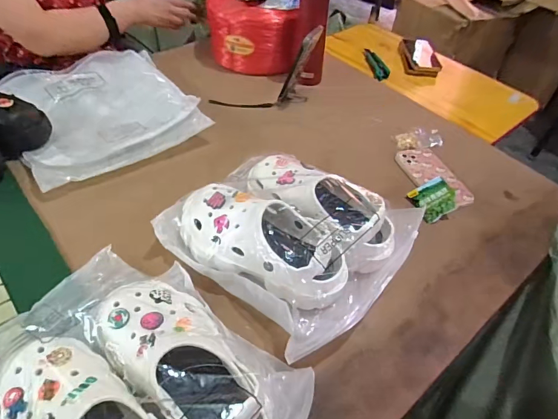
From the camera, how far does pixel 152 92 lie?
0.82m

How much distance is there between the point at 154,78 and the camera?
2.811ft

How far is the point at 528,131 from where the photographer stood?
1.59 metres

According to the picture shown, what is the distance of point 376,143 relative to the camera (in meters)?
0.75

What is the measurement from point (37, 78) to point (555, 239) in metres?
1.05

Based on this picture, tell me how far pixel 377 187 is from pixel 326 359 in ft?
1.12

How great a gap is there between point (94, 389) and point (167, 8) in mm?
899

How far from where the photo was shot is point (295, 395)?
0.41 metres

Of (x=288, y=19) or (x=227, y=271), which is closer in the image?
(x=227, y=271)

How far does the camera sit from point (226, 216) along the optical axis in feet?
1.74

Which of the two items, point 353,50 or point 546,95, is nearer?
point 353,50

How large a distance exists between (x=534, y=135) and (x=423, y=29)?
2.154ft

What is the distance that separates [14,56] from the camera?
0.93 meters

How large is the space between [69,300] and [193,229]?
0.19m

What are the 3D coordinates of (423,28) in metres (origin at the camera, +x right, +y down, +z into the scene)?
(0.633, -0.771, 1.686)

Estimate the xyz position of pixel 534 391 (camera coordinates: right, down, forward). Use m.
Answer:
(0.378, 0.269, 0.507)

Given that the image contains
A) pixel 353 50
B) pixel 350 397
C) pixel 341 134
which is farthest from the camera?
pixel 353 50

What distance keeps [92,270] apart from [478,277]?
575 millimetres

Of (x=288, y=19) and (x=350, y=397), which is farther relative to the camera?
(x=288, y=19)

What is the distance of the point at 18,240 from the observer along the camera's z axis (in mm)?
575

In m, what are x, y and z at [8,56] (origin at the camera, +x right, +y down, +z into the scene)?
(-0.627, -0.350, 0.937)

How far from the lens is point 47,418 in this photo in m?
0.33

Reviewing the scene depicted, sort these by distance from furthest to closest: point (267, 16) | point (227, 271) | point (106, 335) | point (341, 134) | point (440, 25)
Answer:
point (440, 25) > point (267, 16) > point (341, 134) > point (227, 271) > point (106, 335)
